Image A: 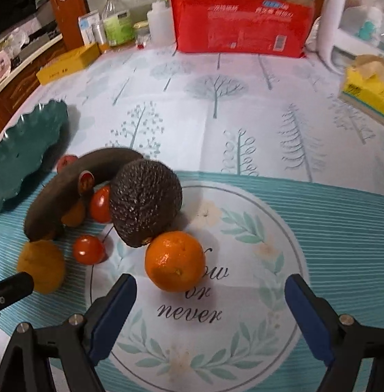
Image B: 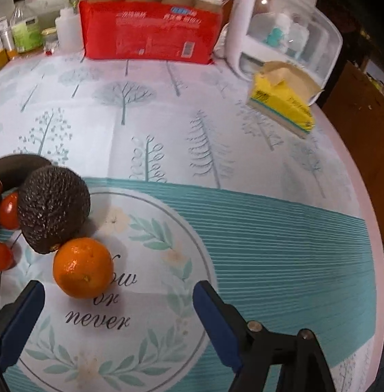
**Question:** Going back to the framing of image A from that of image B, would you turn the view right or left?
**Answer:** Left

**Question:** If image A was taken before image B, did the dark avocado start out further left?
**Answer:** No

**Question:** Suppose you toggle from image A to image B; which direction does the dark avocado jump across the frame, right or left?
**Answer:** Left

